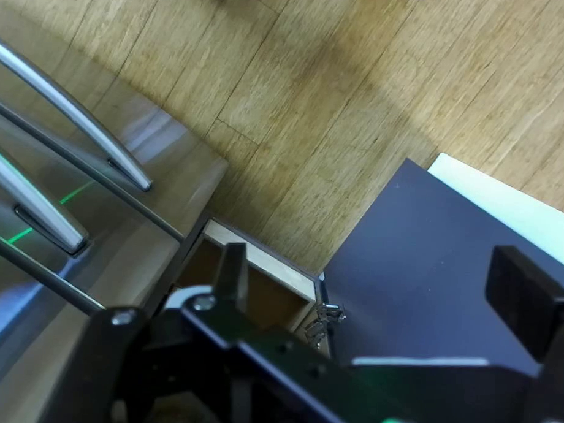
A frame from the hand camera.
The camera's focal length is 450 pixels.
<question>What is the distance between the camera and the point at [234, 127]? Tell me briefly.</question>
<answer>Seen from the camera, the point at [234, 127] lies at a depth of 122.0 centimetres.</answer>
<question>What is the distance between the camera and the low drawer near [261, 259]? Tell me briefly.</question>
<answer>Seen from the camera, the low drawer near [261, 259] lies at a depth of 112.1 centimetres.</answer>
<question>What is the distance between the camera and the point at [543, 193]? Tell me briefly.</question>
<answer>Seen from the camera, the point at [543, 193] lies at a depth of 127.8 centimetres.</answer>
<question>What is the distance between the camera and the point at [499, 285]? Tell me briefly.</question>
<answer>Seen from the camera, the point at [499, 285] lies at a depth of 15.3 centimetres.</answer>
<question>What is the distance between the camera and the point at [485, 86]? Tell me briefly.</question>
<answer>Seen from the camera, the point at [485, 86] lies at a depth of 119.5 centimetres.</answer>
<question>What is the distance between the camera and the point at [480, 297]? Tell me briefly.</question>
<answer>Seen from the camera, the point at [480, 297] lies at a depth of 58.7 centimetres.</answer>
